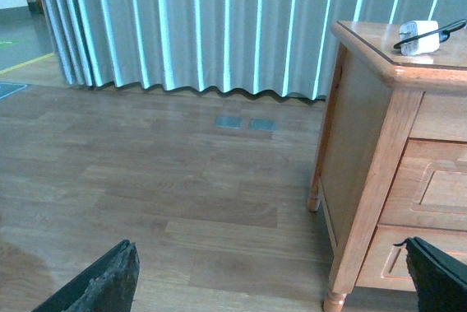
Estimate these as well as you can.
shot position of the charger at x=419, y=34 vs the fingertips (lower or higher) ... Higher.
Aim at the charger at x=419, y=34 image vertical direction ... Up.
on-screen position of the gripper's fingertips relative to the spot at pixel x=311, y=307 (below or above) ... Above.
